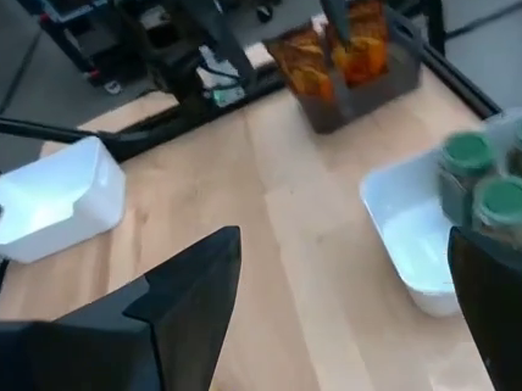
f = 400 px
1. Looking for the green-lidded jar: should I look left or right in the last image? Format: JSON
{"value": "right"}
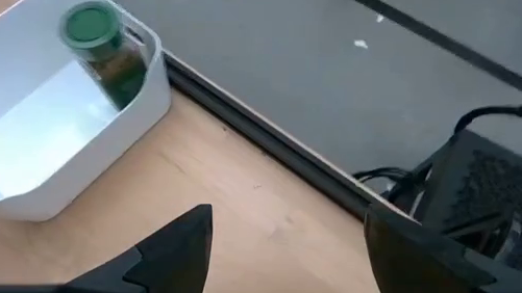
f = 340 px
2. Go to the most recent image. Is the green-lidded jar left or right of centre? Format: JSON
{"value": "left"}
